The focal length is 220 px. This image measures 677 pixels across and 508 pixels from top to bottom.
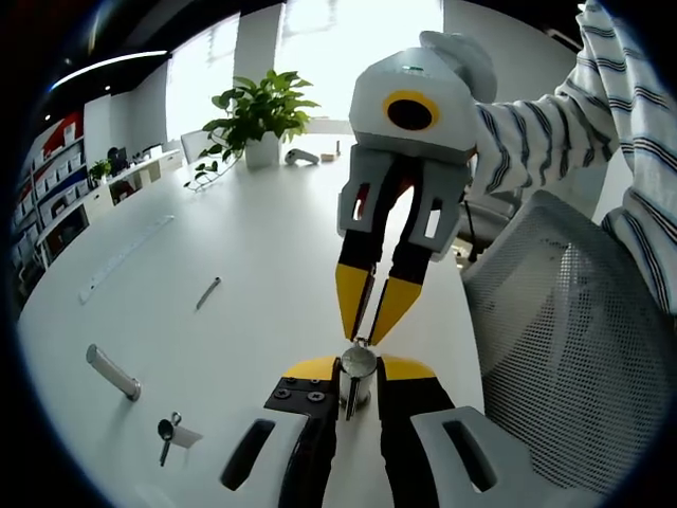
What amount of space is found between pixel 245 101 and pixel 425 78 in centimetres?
75.6

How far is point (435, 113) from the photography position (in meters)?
0.089

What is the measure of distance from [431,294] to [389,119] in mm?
201

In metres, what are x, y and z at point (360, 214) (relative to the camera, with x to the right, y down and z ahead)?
(0.004, -0.029, 0.143)

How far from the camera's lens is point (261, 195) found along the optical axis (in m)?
0.470

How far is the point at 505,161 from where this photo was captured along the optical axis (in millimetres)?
164

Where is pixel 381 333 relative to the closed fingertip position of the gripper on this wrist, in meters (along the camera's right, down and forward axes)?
(0.013, -0.013, 0.015)

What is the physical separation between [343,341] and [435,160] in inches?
6.57

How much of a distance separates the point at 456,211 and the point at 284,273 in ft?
0.679

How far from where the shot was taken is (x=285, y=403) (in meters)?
0.065

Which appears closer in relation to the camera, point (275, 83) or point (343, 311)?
point (343, 311)

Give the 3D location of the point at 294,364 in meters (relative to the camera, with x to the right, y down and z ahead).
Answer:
(-0.051, 0.090, 0.171)

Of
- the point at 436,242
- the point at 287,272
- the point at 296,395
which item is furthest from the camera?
the point at 287,272

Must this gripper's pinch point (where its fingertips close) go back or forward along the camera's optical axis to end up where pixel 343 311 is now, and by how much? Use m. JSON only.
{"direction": "forward", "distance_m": 0.020}

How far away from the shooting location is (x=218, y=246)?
0.990 feet

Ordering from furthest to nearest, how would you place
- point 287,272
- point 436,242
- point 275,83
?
point 275,83 > point 287,272 > point 436,242

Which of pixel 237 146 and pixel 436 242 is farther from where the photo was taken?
pixel 237 146

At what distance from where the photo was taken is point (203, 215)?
0.387 meters

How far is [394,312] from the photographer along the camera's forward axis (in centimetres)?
12.9

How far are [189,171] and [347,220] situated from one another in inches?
38.92

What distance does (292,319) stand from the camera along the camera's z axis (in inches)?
8.29

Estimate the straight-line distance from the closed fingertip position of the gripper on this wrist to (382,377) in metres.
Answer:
0.024

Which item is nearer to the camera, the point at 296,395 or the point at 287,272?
the point at 296,395

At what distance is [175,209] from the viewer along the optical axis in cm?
41.6

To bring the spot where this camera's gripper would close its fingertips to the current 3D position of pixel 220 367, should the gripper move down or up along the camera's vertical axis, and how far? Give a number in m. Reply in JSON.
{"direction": "down", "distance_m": 0.038}

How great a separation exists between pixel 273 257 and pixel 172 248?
0.201 m

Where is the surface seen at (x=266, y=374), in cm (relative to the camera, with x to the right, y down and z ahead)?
(-7.4, 9.7, 15.9)
